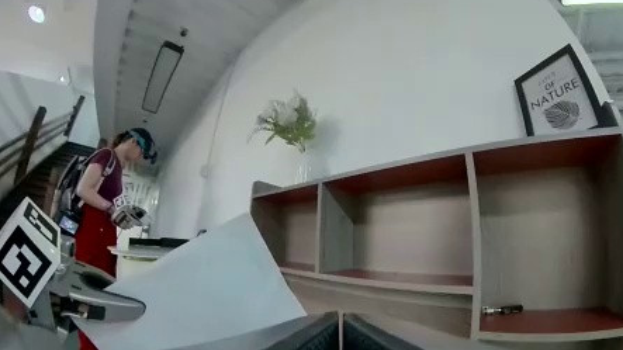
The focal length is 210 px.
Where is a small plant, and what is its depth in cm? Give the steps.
Location: (290, 121)
Edges: (260, 113), (315, 125)
Size in pixels = √((315 − 260)² + (125 − 113)²) = 56 px
Real size ≈ 19.2 cm
Distance from the camera = focal length × real size ÷ size in pixels = 210 × 19.2 ÷ 56 = 72.0 cm
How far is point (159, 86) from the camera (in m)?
1.699
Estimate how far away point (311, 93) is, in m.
0.870
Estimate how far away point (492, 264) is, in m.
0.373
